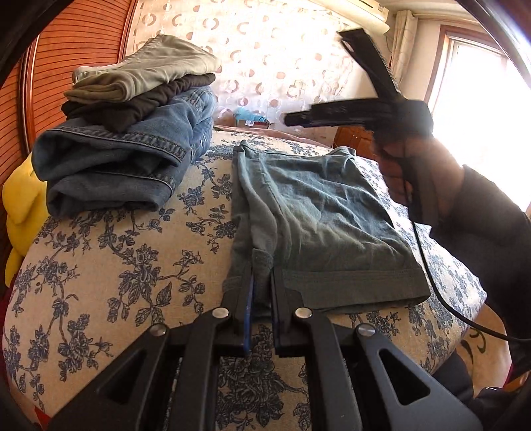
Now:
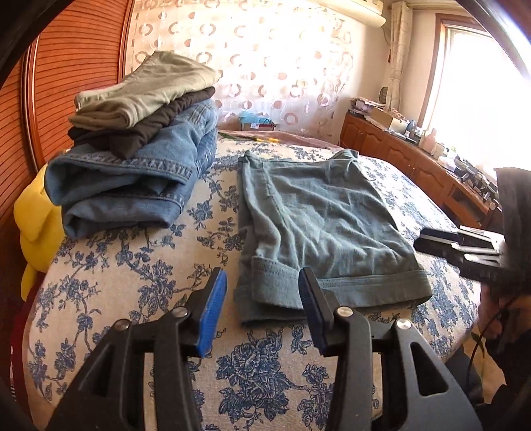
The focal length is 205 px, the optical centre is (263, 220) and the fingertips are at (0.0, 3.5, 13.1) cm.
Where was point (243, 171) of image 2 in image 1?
[239, 159]
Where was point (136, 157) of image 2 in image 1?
[128, 132]
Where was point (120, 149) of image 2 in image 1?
[113, 123]
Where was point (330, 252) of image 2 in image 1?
[328, 245]
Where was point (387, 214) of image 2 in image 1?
[384, 212]
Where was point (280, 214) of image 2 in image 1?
[277, 202]
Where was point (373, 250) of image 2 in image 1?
[372, 245]
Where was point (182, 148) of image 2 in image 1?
[177, 126]
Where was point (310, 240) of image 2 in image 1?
[307, 231]
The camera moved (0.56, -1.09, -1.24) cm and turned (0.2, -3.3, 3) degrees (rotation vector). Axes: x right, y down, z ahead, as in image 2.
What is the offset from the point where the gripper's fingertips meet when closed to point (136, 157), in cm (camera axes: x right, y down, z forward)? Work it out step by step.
In image 1: (128, 132)
Lens distortion: too large to triangulate
Estimated depth ≈ 14.7 cm
Right of the camera ≈ -11.2 cm
Down from the camera ≈ -5.5 cm
Offset = (right, down, depth) − fingertips = (-11.2, -5.5, 14.7) − (0.0, 3.5, 13.1) = (-11.2, -9.0, 1.6) cm
Between the fingers? no
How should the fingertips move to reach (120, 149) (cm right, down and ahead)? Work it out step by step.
In image 1: (113, 123)
Lens distortion: too large to triangulate
Estimated depth ≈ 14.0 cm
Right of the camera ≈ -12.7 cm
Down from the camera ≈ -6.3 cm
Offset = (right, down, depth) − fingertips = (-12.7, -6.3, 14.0) − (0.0, 3.5, 13.1) = (-12.7, -9.8, 0.9) cm
Between the fingers? no
